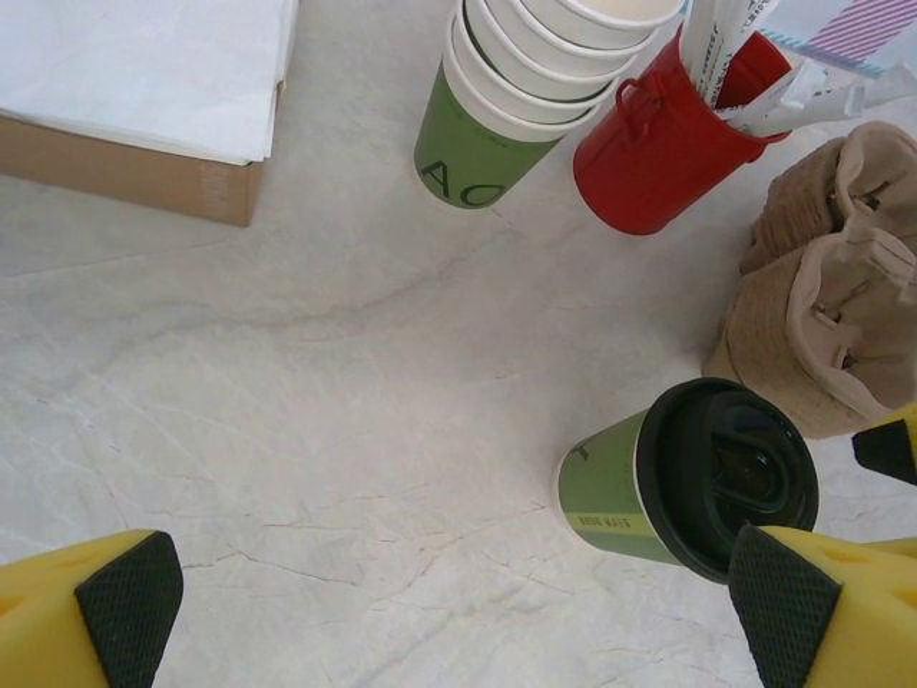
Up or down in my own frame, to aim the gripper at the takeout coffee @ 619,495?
down
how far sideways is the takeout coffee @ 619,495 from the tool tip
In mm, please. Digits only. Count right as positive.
+76
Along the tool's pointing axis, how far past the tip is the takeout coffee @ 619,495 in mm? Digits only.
129
